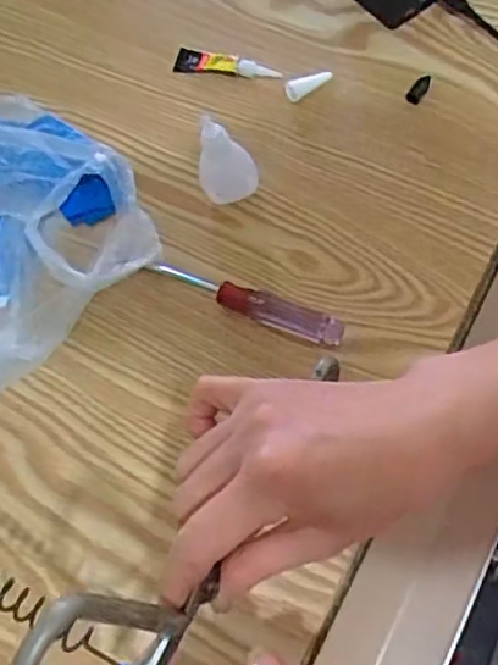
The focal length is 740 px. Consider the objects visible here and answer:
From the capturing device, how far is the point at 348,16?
528 millimetres

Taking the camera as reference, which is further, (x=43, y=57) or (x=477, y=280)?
(x=43, y=57)

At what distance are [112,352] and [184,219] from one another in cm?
9.8

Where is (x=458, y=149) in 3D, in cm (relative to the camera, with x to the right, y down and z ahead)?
(14.0, -12.3, 47.5)

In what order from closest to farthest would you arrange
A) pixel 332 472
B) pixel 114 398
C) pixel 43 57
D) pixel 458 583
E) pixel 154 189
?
pixel 332 472 → pixel 458 583 → pixel 114 398 → pixel 154 189 → pixel 43 57

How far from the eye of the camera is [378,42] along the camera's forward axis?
1.690ft

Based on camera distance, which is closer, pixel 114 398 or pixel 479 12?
pixel 114 398

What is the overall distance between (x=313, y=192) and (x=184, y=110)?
0.114 meters

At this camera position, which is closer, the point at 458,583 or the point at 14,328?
the point at 458,583

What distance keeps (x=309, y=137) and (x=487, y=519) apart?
0.884 feet

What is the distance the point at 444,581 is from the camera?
1.327 feet

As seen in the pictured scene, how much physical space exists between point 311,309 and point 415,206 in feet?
0.323

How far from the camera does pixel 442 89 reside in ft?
1.615

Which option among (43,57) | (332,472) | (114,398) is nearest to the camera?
(332,472)

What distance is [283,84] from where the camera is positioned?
1.676 ft

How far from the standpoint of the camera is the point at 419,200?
1.530ft

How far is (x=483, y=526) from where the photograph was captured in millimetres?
404

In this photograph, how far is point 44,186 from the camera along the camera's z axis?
489 mm

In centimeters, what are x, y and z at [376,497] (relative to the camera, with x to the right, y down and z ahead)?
(4.9, 6.2, 28.6)

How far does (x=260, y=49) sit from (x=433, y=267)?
21.8 cm

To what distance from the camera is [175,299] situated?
0.469 metres

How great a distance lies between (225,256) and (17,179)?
0.465 ft

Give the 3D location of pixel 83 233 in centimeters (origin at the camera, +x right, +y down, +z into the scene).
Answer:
(-10.6, -6.6, 49.9)
